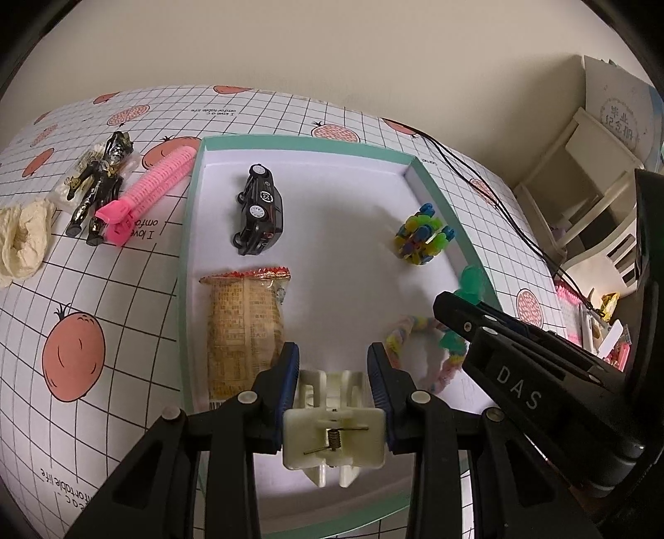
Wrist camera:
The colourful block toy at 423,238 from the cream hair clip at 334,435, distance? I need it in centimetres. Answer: Close to 15.1 centimetres.
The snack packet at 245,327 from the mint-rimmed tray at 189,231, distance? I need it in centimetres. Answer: Close to 8.0 centimetres.
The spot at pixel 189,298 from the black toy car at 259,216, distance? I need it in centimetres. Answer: Close to 6.5 centimetres.
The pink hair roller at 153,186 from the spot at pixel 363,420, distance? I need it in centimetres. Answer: Close to 20.9 centimetres.
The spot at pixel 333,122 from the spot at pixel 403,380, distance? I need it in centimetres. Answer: Close to 34.5 centimetres.
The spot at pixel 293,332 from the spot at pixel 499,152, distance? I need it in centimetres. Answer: Close to 57.9 centimetres.
